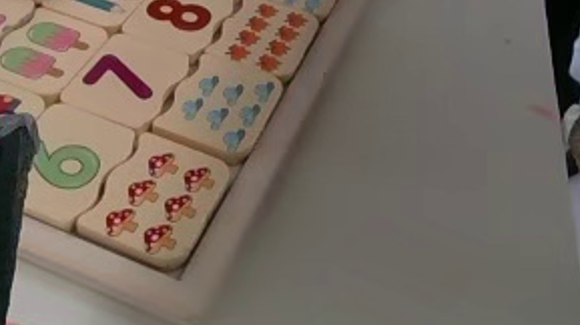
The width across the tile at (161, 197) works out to 28 millimeters.
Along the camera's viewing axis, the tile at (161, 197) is 199 millimeters out.
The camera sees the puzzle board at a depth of 251 millimeters.
